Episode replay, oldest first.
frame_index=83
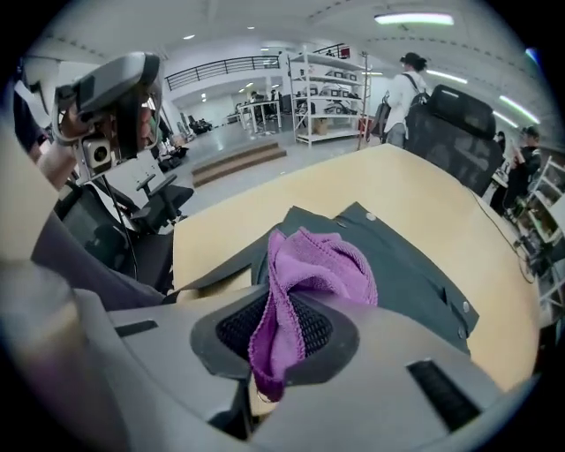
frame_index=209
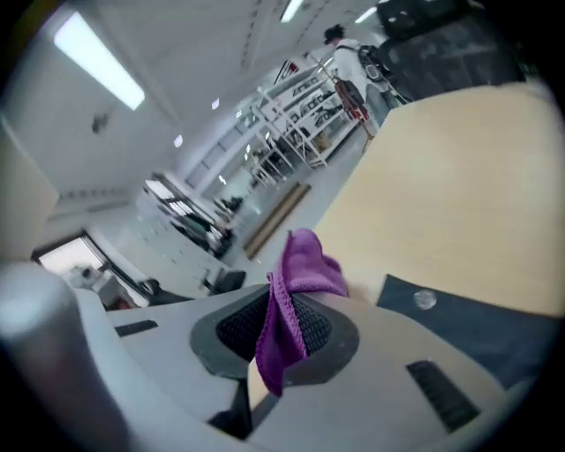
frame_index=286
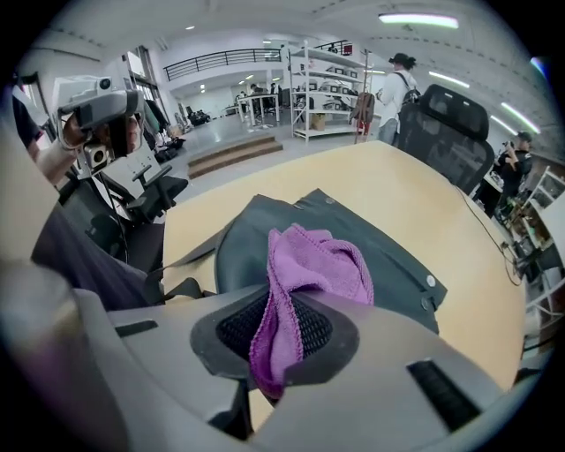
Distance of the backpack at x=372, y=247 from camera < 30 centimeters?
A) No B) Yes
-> B
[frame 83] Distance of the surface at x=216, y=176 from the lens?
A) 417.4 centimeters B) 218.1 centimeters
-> B
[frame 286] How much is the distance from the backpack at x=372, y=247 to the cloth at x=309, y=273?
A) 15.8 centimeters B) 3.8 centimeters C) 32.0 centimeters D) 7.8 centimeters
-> A
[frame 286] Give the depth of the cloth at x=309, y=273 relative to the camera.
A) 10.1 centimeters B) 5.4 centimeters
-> A
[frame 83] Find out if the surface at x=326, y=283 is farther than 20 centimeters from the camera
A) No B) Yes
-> A
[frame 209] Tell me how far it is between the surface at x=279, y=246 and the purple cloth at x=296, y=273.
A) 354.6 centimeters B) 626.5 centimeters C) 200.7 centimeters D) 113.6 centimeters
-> C
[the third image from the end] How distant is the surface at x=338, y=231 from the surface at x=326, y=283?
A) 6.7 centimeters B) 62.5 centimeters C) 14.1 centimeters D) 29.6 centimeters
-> C
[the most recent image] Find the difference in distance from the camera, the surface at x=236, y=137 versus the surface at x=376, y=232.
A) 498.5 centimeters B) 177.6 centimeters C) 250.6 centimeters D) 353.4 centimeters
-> C
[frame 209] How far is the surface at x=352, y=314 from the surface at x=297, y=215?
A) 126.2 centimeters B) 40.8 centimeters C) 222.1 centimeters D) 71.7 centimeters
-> C
